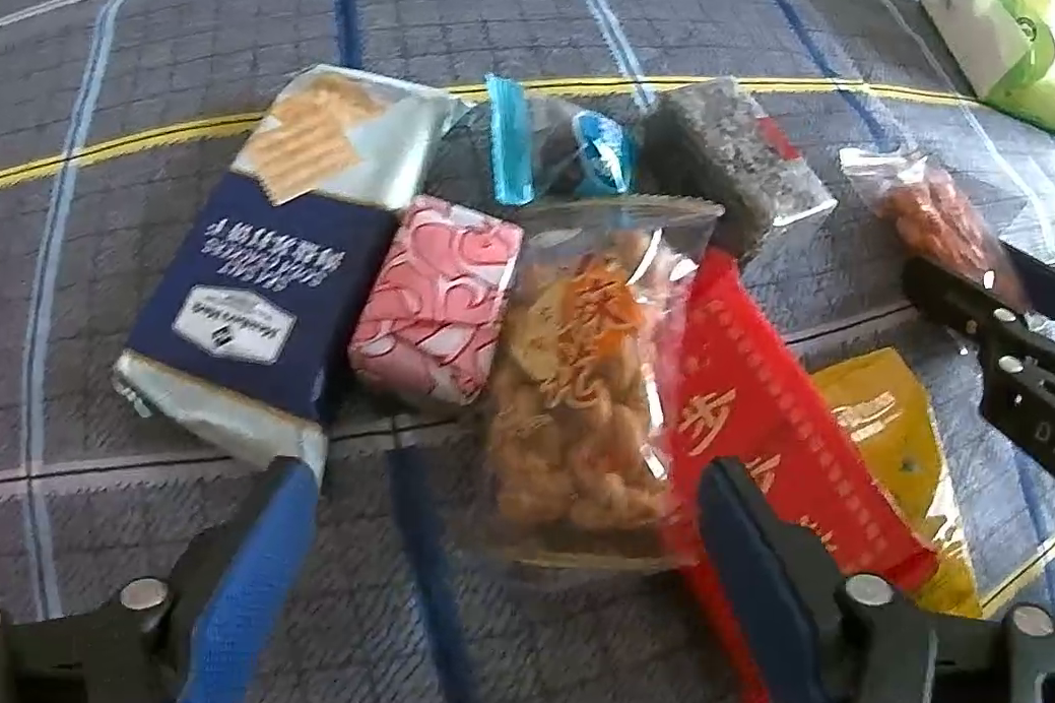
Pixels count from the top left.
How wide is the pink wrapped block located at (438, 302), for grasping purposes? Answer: The pink wrapped block located at (438, 302): about 3.0 centimetres.
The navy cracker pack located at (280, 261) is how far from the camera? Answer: That's 14.8 centimetres.
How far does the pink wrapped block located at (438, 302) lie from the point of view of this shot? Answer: It's 14.0 centimetres away.
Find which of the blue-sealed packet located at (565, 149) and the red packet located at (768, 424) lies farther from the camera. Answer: I'd go with the blue-sealed packet.
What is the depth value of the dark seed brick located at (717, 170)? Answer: I'd estimate 17.2 centimetres.
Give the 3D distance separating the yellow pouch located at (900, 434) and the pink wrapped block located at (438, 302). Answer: 13.5 centimetres
